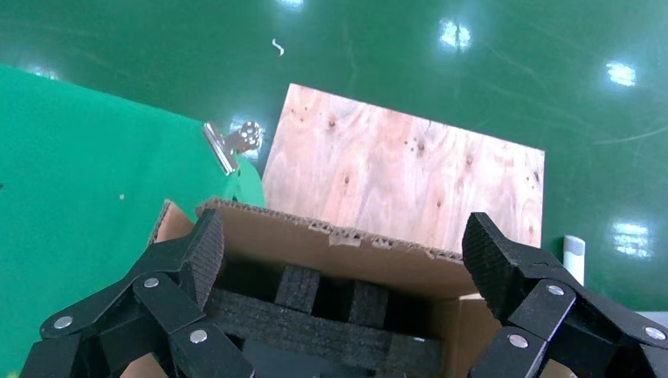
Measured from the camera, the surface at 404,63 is 57.4 centimetres away.
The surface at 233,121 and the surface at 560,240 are 47.7 centimetres apart.
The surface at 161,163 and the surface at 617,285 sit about 60.7 centimetres from each other.
